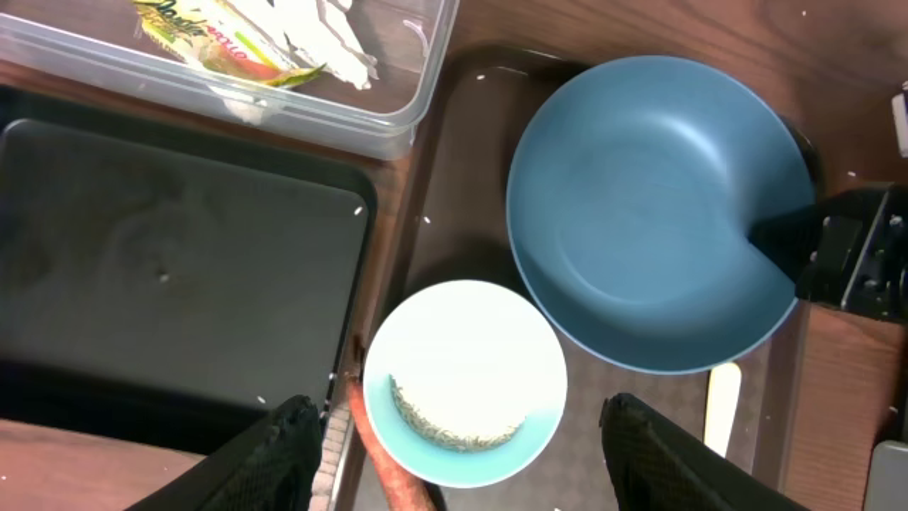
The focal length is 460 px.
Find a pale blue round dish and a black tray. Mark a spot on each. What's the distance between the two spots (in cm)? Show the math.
Pale blue round dish: pixel (660, 162), depth ≈ 34.0 cm
Black tray: pixel (185, 234), depth ≈ 31.1 cm
Offset in the image plane ≈ 33.9 cm
Depth offset = 34.0 - 31.1 = 2.9 cm
Total distance = sqrt(offset in the image plane^2 + depth offset^2) = sqrt(33.9^2 + 2.9^2) = 34.0 cm
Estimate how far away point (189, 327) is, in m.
0.305
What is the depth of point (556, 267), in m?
0.323
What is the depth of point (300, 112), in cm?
24.8
